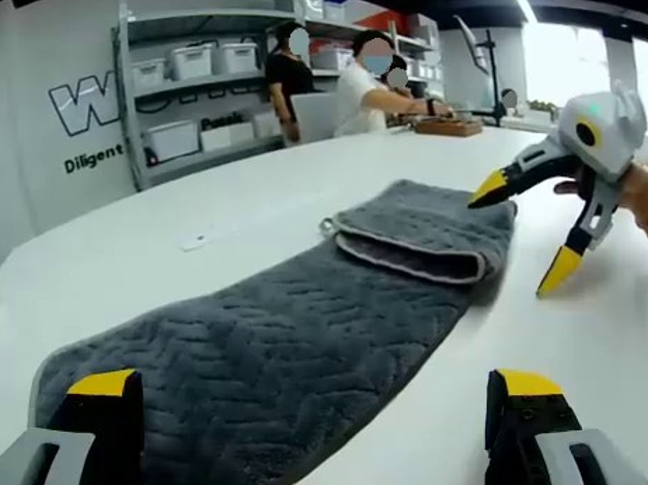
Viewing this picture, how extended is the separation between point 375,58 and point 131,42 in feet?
6.442

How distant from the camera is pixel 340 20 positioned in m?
2.537

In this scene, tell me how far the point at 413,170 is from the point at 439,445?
577mm

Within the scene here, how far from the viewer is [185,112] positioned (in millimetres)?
2296

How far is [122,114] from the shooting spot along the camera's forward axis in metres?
1.883

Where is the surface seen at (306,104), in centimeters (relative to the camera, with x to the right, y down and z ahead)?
(-10.4, -86.5, 171.9)

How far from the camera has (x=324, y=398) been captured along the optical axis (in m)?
0.143

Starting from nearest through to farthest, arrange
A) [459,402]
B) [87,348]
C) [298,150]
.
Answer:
[459,402]
[87,348]
[298,150]

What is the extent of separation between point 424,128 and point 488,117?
3.348 feet

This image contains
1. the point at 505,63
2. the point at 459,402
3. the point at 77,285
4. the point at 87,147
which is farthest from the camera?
the point at 505,63

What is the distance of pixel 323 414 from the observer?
0.134 meters

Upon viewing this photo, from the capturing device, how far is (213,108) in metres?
2.471

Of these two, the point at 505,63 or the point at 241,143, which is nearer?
the point at 241,143

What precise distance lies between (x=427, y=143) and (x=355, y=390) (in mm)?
987

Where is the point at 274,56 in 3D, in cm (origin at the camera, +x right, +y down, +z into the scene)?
(-34.7, -134.2, 182.3)

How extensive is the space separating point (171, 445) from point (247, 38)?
323.3 cm

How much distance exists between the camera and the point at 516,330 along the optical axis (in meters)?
0.175

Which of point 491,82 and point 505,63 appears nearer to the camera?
point 491,82

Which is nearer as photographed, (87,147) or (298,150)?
(298,150)

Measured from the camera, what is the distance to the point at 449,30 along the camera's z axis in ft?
14.188

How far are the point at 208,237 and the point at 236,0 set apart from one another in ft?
10.282

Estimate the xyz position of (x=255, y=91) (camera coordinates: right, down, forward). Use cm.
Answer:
(-68.5, -154.6, 271.2)

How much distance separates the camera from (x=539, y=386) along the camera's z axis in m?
0.074
